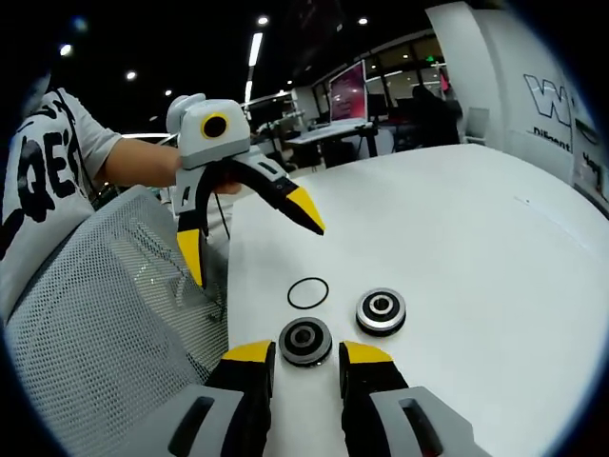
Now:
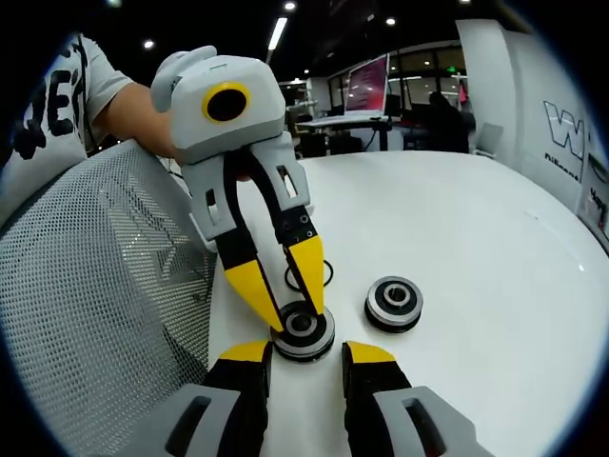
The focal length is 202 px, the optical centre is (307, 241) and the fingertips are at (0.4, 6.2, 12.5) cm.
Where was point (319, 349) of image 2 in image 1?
[318, 355]
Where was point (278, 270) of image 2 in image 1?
[282, 291]
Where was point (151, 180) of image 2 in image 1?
[159, 221]
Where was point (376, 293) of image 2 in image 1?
[363, 305]
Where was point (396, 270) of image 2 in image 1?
[383, 280]
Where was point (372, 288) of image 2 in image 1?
[360, 301]
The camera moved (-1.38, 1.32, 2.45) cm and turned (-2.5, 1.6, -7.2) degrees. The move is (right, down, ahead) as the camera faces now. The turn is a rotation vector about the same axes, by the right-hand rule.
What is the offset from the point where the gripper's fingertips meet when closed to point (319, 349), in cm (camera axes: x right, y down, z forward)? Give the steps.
Match in image 1: (318, 355)
Lens distortion: too large to triangulate
Depth by eye ≈ 10.8 cm
Right of the camera ≈ 0.7 cm
Down from the camera ≈ 6.4 cm
From the fingertips = (right, down, depth) - fingertips = (0.7, 6.4, 10.8) - (0.4, 6.2, 12.5) = (0.3, 0.2, -1.7) cm
Between the fingers? yes
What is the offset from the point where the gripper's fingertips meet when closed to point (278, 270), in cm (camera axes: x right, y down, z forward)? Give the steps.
Match in image 1: (282, 291)
Lens distortion: small
With the camera's turn undone = (282, 291) rotated by (2.5, -1.6, 7.2) degrees = (271, 278)
Shift in y = 278 - 270 = 8 px, too small to triangulate
Depth by eye ≈ 19.0 cm
Right of the camera = (x - centre x) × depth / focal length = (278 - 307) × 19.0 / 202 = -2.7 cm
Down from the camera = (y - centre y) × depth / focal length = (270 - 241) × 19.0 / 202 = 2.7 cm
From the fingertips = (right, down, depth) - fingertips = (-2.7, 2.7, 19.0) - (0.4, 6.2, 12.5) = (-3.1, -3.5, 6.5) cm
Between the fingers? no
